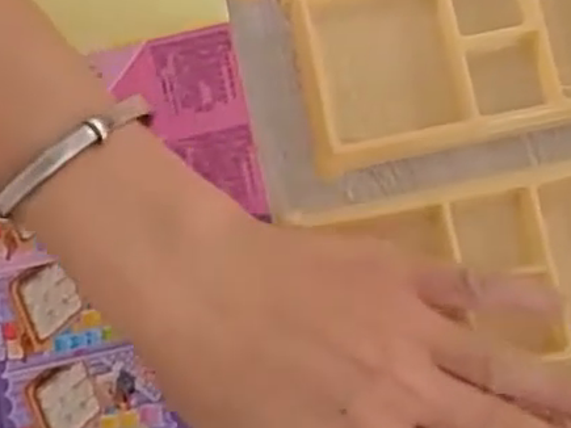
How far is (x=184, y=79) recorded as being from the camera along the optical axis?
0.333m

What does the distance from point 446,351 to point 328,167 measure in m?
0.086

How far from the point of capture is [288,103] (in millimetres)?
332

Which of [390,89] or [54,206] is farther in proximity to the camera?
[390,89]

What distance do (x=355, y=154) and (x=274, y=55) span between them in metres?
0.055

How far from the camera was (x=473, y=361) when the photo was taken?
27.6 centimetres

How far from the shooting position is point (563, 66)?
0.340 metres

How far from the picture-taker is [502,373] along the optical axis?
0.920 ft

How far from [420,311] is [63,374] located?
143mm

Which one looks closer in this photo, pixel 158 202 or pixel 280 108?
pixel 158 202

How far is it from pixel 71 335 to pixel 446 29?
0.626ft

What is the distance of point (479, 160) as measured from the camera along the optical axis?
330 mm

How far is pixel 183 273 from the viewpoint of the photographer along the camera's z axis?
0.252m

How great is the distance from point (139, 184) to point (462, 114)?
13.3 cm

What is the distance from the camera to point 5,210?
0.256 metres

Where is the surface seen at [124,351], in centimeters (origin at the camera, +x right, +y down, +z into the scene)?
(-6.2, 5.3, 32.1)

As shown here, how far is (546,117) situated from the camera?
1.048 ft

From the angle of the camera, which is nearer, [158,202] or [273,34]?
[158,202]

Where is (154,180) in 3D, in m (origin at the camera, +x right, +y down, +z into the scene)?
(-0.041, -0.011, 0.258)

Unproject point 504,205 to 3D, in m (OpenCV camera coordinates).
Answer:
(0.085, -0.003, 0.318)

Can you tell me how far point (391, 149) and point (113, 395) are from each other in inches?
5.62
